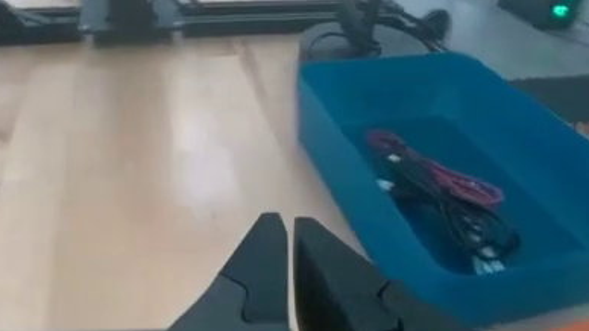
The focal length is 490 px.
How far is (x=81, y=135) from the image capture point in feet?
1.445

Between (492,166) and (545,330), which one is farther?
(492,166)

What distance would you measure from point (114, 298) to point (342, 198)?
0.181 meters

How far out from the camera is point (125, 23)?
0.593 metres

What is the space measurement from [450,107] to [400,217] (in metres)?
0.259

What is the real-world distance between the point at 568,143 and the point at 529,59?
2862 millimetres

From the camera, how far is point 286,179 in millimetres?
420

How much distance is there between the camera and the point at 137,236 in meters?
0.351

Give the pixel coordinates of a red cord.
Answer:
(471,189)

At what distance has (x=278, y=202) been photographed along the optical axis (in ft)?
1.300

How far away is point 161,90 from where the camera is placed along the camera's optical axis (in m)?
0.519

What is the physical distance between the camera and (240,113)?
1.633 ft

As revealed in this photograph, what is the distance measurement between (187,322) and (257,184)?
35.1 centimetres

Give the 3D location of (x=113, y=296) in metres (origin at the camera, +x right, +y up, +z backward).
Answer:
(-0.116, -0.084, -0.308)

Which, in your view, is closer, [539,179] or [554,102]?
[539,179]

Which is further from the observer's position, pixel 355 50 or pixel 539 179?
pixel 355 50

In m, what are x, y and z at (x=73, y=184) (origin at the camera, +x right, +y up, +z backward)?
(-0.179, -0.015, -0.387)

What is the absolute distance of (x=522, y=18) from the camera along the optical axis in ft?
11.373
